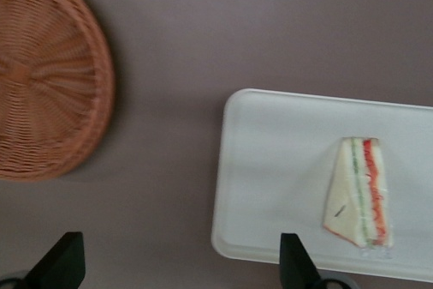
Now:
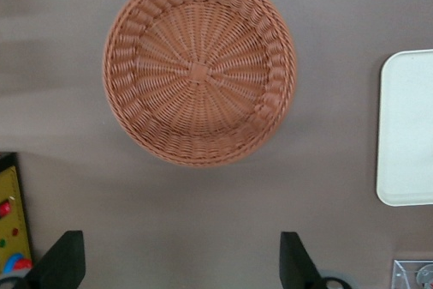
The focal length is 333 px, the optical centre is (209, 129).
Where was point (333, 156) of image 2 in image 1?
[169, 191]
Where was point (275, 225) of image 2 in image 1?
[103, 255]
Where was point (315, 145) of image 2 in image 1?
[150, 176]
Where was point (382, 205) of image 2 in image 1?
[221, 254]
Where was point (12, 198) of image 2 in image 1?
out of view
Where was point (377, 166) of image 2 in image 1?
[217, 211]
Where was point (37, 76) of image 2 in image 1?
out of view
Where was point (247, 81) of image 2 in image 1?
[74, 92]
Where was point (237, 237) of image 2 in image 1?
hidden
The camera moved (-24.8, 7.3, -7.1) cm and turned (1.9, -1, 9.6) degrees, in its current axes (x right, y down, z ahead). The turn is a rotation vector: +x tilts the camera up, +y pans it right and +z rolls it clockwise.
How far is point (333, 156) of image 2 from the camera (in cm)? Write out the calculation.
In image 1: (169, 191)
Lens distortion: small
Without the rotation = (169, 191) rotated by (-1.9, 1, -9.6) degrees = (186, 208)
Parallax in x = 186 - 333 = -147 px
Pixels from centre = 186 - 209 = -23 px
Depth = (focal length * move right - pixels from centre * move ahead) / parallax = (333 * (-24.8) - (-23) * (-7.1)) / (-147) = (-8258.4 - 163.3) / (-147) = -8421.7 / (-147) = 57.3 cm
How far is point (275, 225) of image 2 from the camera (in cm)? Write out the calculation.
In image 1: (103, 255)
Lens distortion: small
Without the rotation = (103, 255) rotated by (-1.9, 1, -9.6) degrees = (131, 283)
Parallax in x = 131 - 275 = -144 px
Pixels from centre = 131 - 209 = -78 px
Depth = (focal length * move right - pixels from centre * move ahead) / parallax = (333 * (-24.8) - (-78) * (-7.1)) / (-144) = (-8258.4 - 553.8) / (-144) = -8812.2 / (-144) = 61.2 cm
